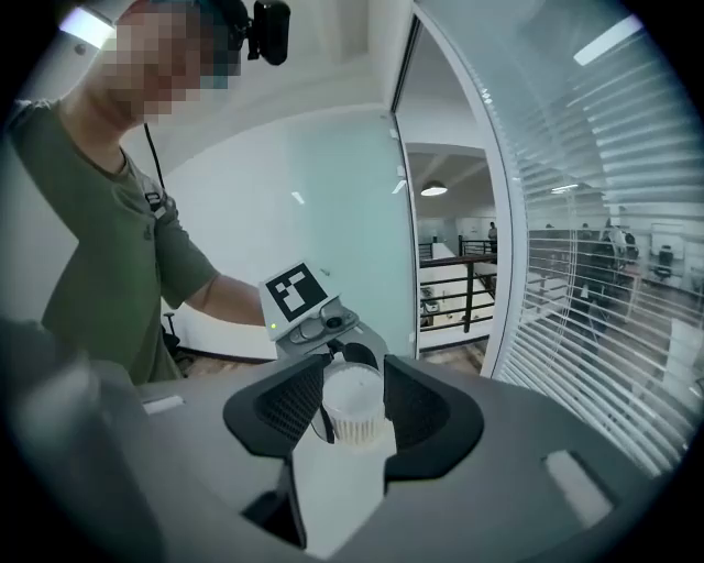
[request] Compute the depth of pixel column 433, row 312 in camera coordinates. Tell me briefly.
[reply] About 1.768 meters from the camera.
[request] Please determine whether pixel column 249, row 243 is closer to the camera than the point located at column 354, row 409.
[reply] no
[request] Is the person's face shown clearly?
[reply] No, it is pixelated.
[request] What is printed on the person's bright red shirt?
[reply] The shirt is green, not red.
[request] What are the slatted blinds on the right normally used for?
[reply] Blocking light and giving privacy.
